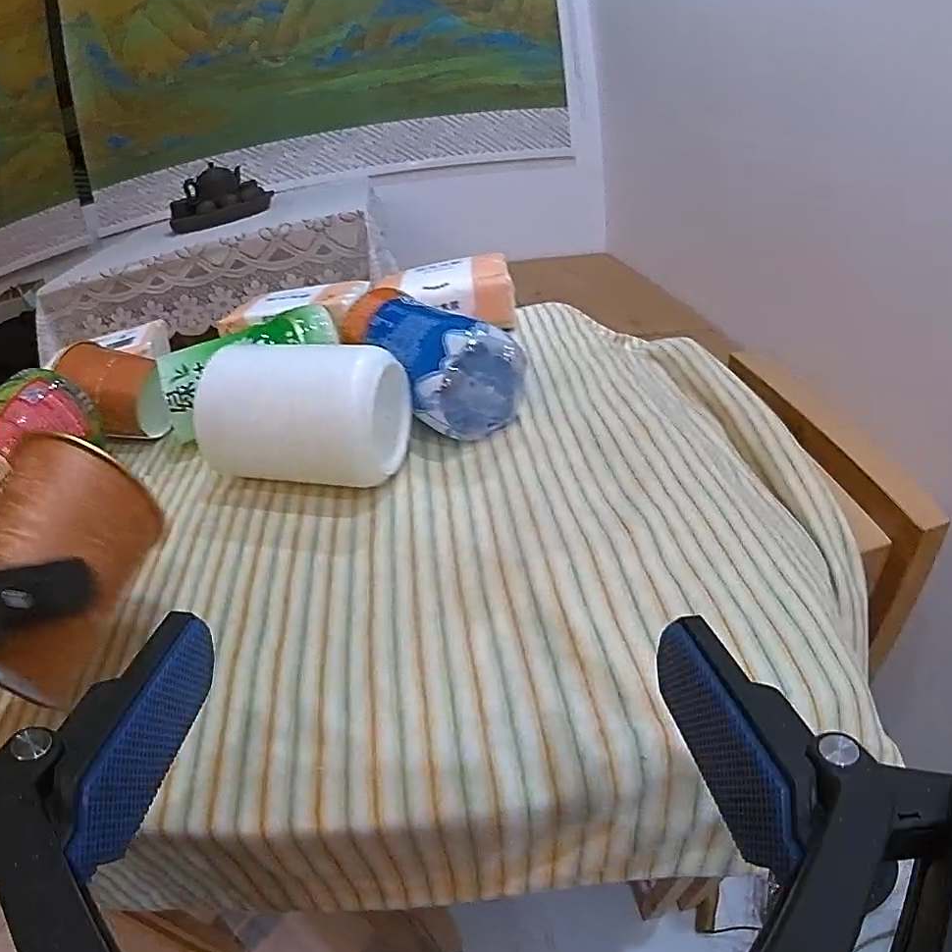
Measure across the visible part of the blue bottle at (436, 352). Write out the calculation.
Real size ≈ 6.0 cm
Endpoints: (414, 413), (452, 311)
Apparent size = sqrt((452 - 414)^2 + (413 - 311)^2) = 109 px
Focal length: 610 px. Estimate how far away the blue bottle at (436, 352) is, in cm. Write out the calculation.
Depth = focal length * real size / apparent size = 610 * 6.0 / 109 = 33.6 cm
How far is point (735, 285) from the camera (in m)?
1.121
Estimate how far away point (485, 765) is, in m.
0.175
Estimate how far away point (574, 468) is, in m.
0.309
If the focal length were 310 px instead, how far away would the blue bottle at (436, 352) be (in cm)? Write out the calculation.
Depth = focal length * real size / apparent size = 310 * 6.0 / 109 = 17.1 cm
